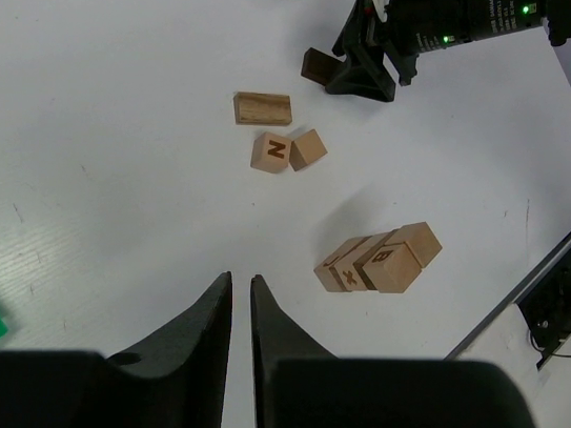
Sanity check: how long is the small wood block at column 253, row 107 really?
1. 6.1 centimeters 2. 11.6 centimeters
1
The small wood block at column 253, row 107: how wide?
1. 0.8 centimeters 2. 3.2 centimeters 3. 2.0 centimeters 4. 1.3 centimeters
2
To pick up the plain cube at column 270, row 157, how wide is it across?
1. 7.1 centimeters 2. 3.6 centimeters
2
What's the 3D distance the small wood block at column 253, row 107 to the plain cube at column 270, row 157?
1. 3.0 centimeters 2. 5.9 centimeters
2
